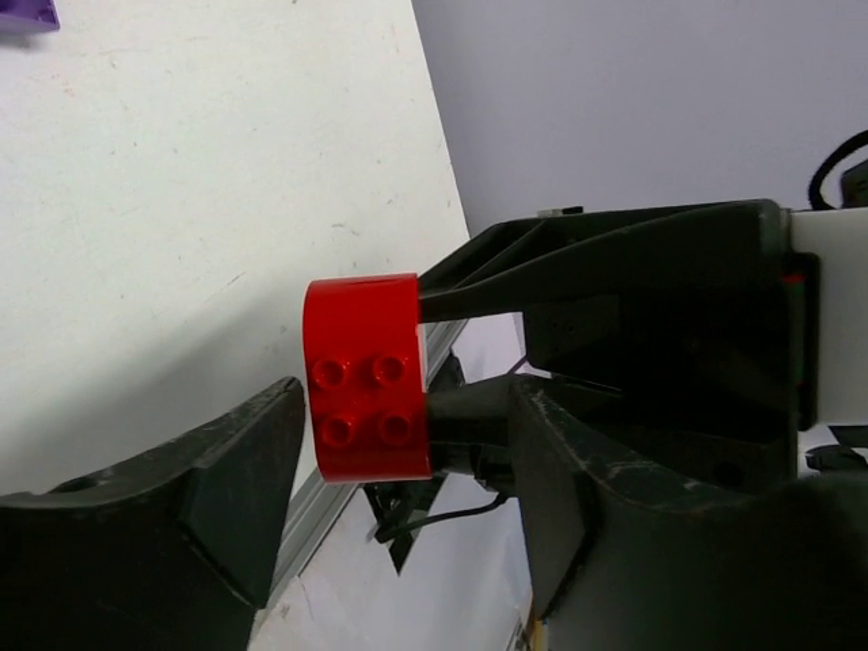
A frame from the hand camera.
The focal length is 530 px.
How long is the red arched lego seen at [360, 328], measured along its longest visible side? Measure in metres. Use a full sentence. Judging from the image, the red arched lego seen at [360, 328] is about 0.060 m long.
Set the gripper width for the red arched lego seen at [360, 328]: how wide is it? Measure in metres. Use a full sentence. Side to side, the width of the red arched lego seen at [360, 328] is about 0.031 m.
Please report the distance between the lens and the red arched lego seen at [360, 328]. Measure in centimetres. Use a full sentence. From the lens, the red arched lego seen at [360, 328] is about 14.9 cm away.
